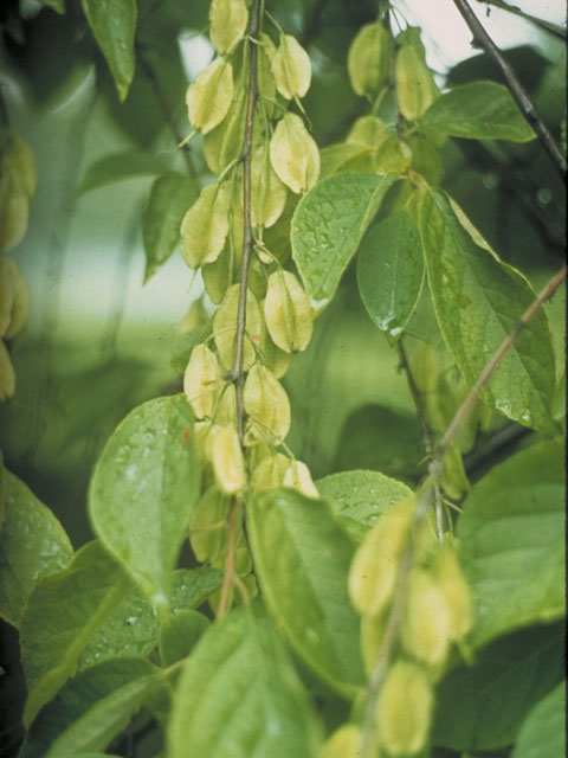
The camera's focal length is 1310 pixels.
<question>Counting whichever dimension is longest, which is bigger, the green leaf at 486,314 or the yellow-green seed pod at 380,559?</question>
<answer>The green leaf</answer>
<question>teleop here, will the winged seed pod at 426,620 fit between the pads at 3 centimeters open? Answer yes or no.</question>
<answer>Yes</answer>
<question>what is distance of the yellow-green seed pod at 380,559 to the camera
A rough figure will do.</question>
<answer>40 centimeters</answer>
